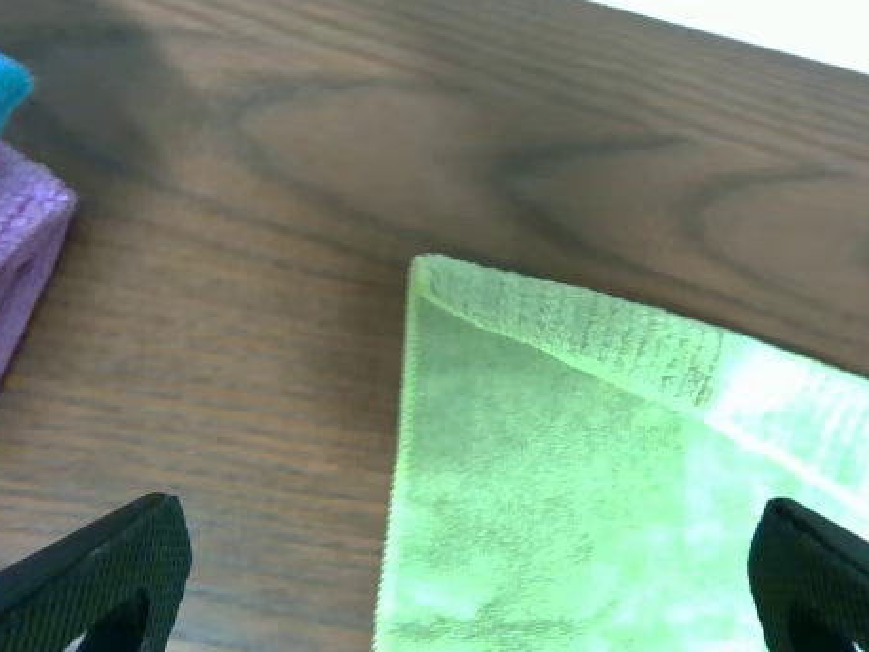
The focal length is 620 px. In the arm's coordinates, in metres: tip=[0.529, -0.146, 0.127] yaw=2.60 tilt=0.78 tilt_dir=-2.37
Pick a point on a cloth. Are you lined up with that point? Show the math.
Cloth: pixel (615, 424)
Going straight down, the gripper lands at: (371, 508)
Gap right in the picture ≈ 0.095 m
Gap up in the picture ≈ 0.032 m
Picture right, in the arm's axes = (cos(yaw), sin(yaw)) = (cos(2.60), sin(2.60)) = (-0.857, 0.516)
Picture up, in the arm's axes = (-sin(yaw), cos(yaw)) = (-0.516, -0.857)
Move = gap right × picture right + gap up × picture up = 0.095 × (-0.857, 0.516) + 0.032 × (-0.516, -0.857) = (-0.098, 0.022) m
New position = tip + move = (0.529, -0.146) + (-0.098, 0.022) = (0.431, -0.124) m
Distance to move = √((-0.098)² + 0.022²) = 0.100 m
Lined up (within 0.02 m)? 0.100 ≥ 0.02, so no
